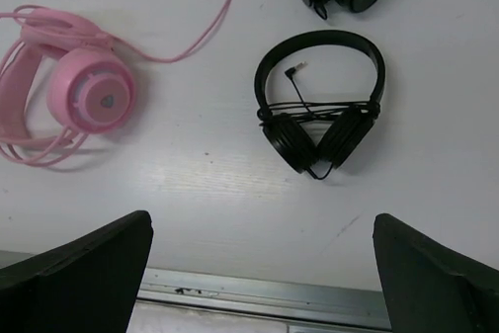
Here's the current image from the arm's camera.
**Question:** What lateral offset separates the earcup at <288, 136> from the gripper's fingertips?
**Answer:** Right 17 mm.

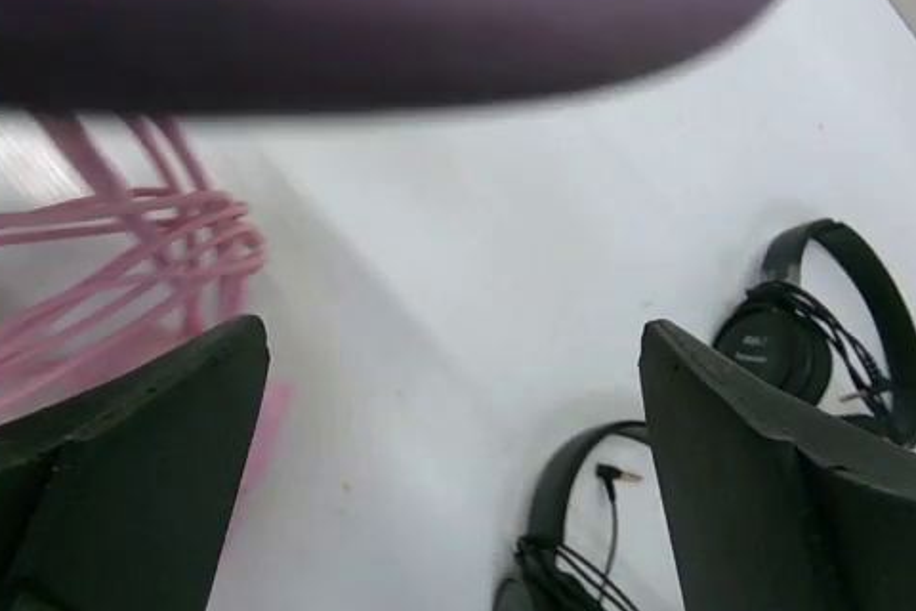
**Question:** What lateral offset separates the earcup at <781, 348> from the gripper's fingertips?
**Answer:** Right 171 mm.

